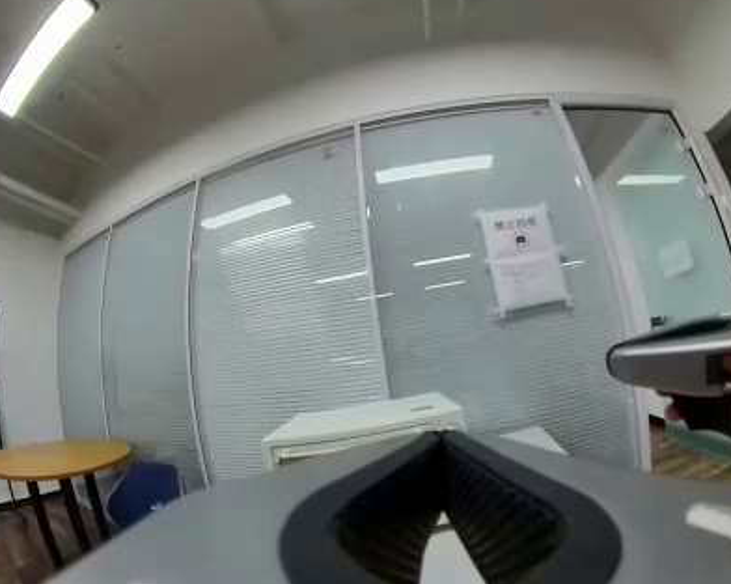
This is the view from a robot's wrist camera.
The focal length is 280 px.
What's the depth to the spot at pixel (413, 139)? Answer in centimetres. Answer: 132.6 centimetres.
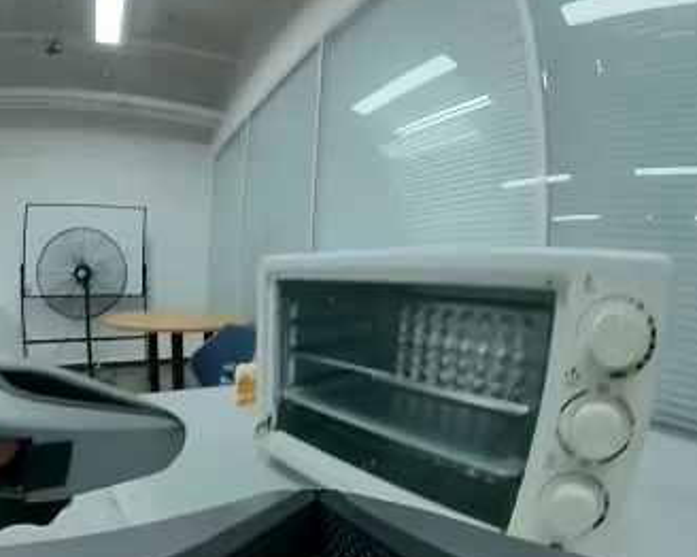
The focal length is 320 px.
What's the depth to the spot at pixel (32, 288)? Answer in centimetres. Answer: 218.8 centimetres.
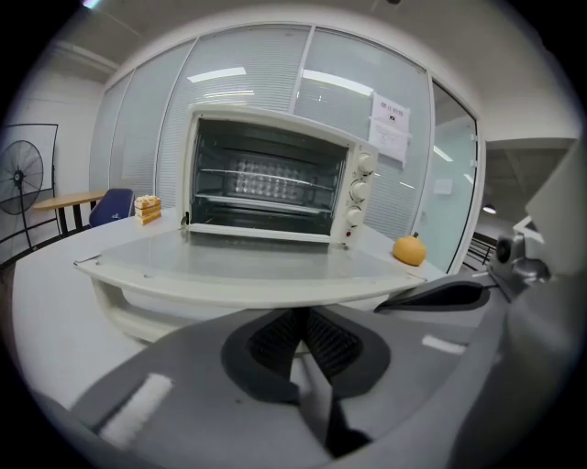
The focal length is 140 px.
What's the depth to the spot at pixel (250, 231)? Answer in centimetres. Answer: 26.3 centimetres.
